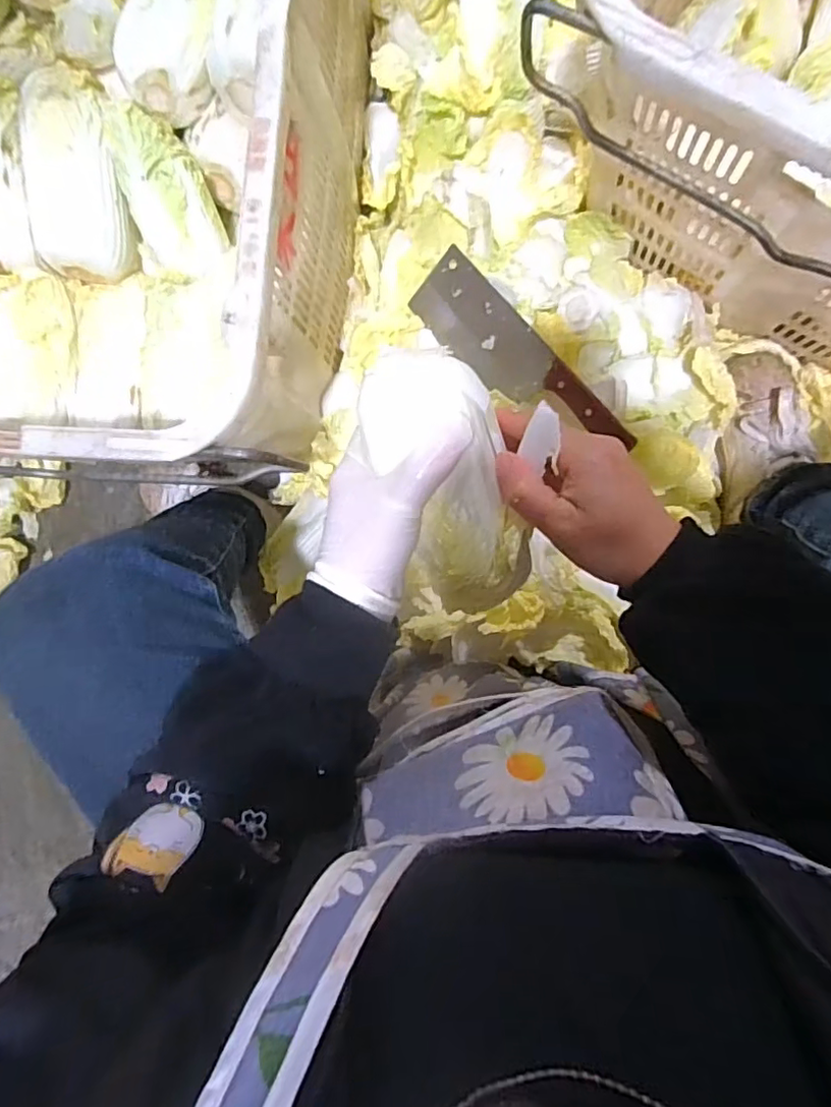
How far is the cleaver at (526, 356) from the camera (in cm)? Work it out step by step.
Opposite edges: (445, 252), (630, 450)
Actual span ≈ 29.2 cm
Span in the image = √((630 − 445)² + (450 − 252)²) = 271 px
Focal length ≈ 590 px
Depth = focal length × actual span ÷ span in the image = 590 × 29.2 ÷ 271 = 63.6 cm
